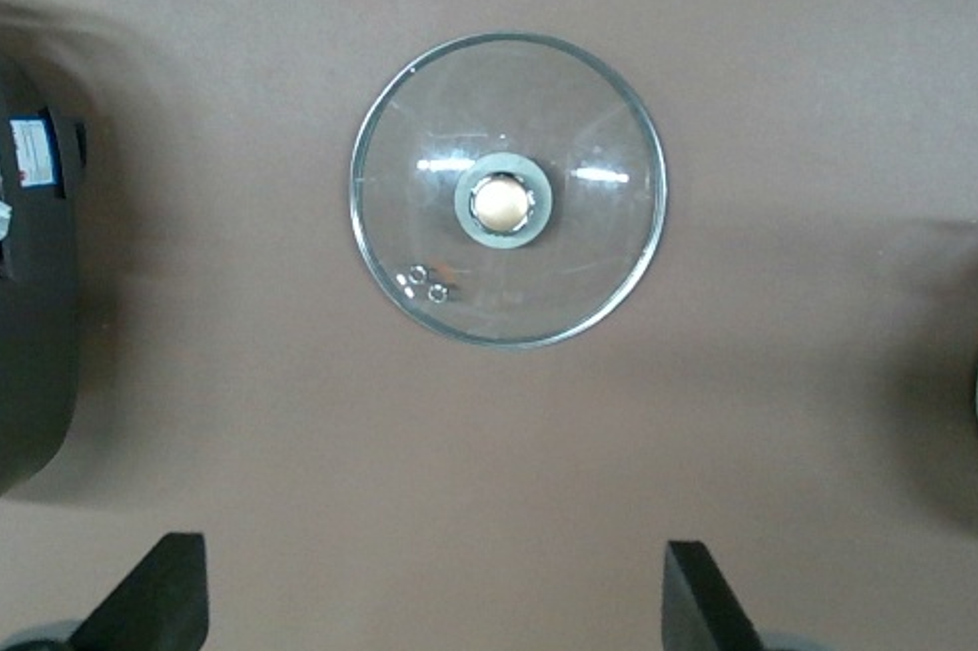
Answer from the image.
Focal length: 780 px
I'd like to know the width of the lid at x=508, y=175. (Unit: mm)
239 millimetres

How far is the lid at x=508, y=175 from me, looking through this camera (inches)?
21.9 inches

